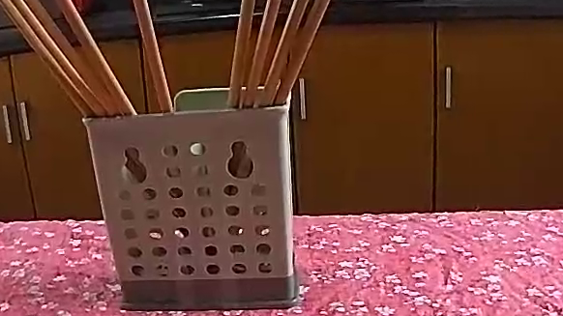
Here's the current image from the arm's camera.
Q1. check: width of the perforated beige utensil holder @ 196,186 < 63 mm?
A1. No.

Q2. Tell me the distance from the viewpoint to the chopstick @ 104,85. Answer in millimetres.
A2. 346

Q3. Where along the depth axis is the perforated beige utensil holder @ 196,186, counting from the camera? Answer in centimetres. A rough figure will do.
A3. 38

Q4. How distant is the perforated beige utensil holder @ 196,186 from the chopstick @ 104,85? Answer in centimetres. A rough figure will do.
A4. 9

